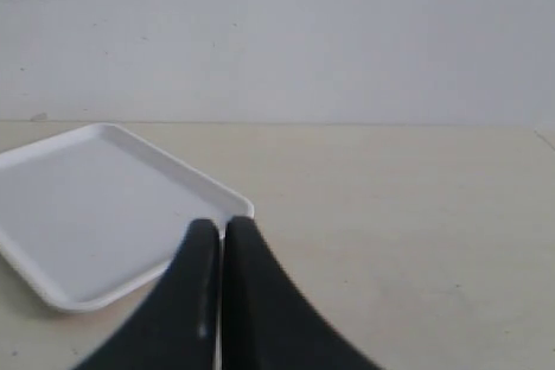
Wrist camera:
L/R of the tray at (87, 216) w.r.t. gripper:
left
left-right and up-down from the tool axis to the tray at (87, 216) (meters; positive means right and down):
-0.119, 0.205
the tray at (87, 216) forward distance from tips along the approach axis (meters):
0.352
